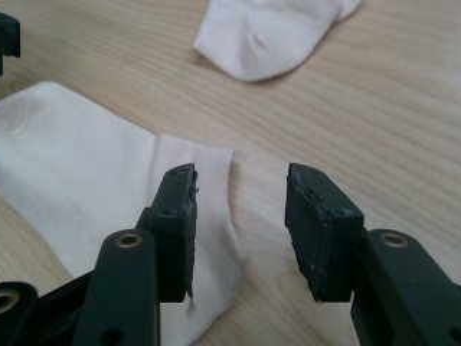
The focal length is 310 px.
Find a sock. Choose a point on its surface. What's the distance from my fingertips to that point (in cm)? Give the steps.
Where the fingertips would meet: pixel (241, 191), depth ~ 11.2 cm
Sock: pixel (78, 165), depth ~ 17.2 cm
Ahead = object depth - fingertip depth = 17.2 - 11.2 = 6.0 cm
Right of the fingertips ~ -8.5 cm
Down from the fingertips ~ -1.1 cm
Distance = sqrt(ahead**2 + right**2 + down**2) = sqrt(6.0**2 + (-8.5)**2 + (-1.1)**2) = 10.5 cm
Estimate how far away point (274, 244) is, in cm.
13.0
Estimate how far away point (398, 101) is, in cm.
14.9
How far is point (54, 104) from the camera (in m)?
0.19
